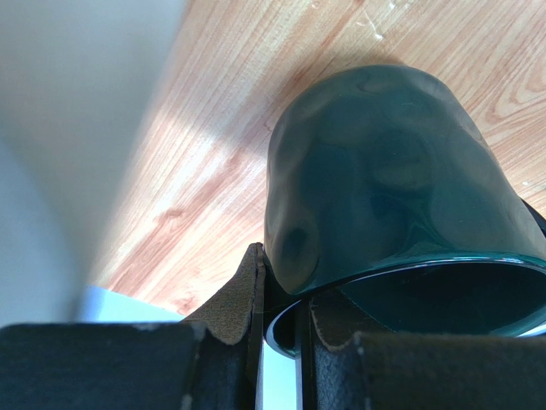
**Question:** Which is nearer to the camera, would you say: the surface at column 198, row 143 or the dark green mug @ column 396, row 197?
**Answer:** The dark green mug @ column 396, row 197 sits closer.

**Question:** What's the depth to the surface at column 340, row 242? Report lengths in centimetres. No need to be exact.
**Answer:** Looks like 10 centimetres.

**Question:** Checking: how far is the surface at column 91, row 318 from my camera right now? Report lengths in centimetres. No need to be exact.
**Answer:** Estimated at 31 centimetres.

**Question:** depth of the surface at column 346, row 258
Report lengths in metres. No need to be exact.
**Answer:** The surface at column 346, row 258 sits about 0.09 metres away.

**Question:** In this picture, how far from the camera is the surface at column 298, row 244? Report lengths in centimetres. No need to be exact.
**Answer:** It's roughly 11 centimetres from the lens.

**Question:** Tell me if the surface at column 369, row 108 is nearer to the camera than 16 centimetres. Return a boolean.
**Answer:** True

